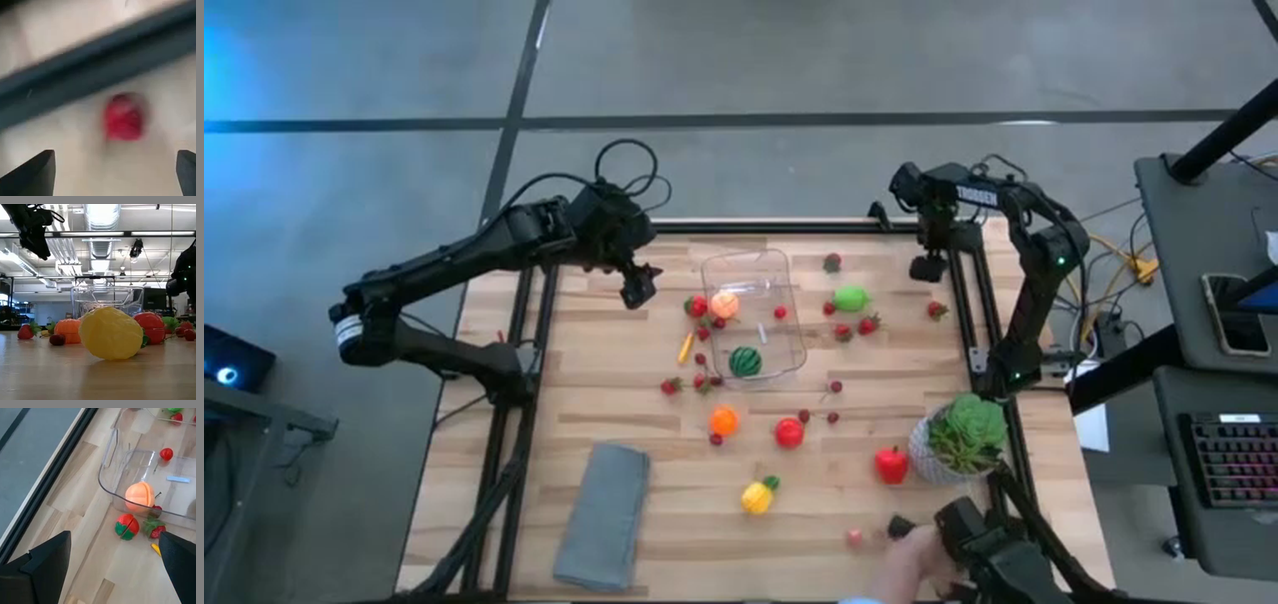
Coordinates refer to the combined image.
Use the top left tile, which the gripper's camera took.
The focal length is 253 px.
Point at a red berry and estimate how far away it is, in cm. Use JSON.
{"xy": [123, 119], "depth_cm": 11.5}
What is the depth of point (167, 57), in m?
0.099
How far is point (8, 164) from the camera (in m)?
0.126
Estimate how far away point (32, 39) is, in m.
0.123
